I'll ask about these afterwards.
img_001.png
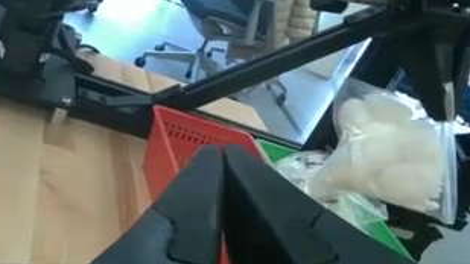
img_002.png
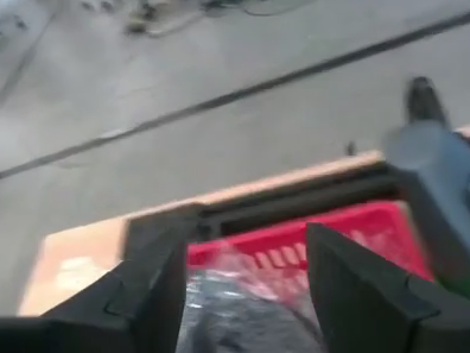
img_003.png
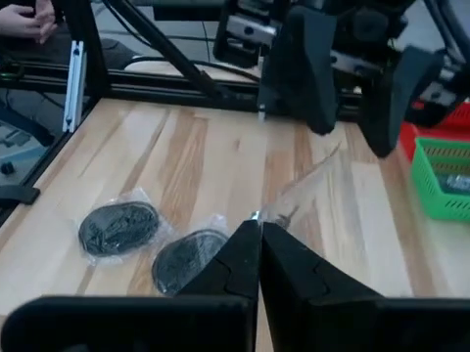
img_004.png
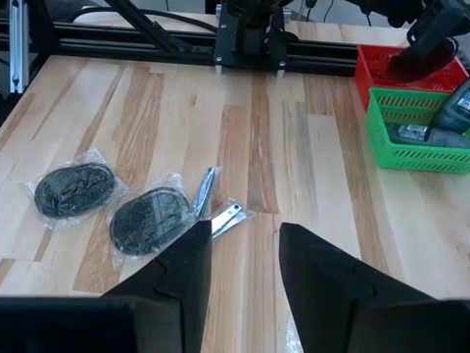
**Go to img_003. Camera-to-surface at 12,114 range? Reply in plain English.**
The surface at 12,114 lies at roughly 108.2 cm from the camera.

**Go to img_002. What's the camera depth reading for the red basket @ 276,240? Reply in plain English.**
The z-distance from the camera to the red basket @ 276,240 is 19.3 cm.

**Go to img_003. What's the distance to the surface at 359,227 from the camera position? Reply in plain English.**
The depth of the surface at 359,227 is 41.2 cm.

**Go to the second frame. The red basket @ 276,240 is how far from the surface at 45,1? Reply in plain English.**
distance from the surface at 45,1 to the red basket @ 276,240 is roughly 560.1 cm

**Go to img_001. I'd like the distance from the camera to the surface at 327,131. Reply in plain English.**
Seen from the camera, the surface at 327,131 lies at a depth of 59.1 cm.

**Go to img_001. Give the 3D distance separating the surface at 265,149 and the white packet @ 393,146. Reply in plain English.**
The direct distance between the surface at 265,149 and the white packet @ 393,146 works out to 14.4 cm.

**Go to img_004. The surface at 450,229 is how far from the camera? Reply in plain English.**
The estimated depth of the surface at 450,229 from the camera is 39.9 cm.

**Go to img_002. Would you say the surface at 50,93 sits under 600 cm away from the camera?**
yes

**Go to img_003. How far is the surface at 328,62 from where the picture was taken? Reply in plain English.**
The distance from the camera to the surface at 328,62 is 18.6 cm.

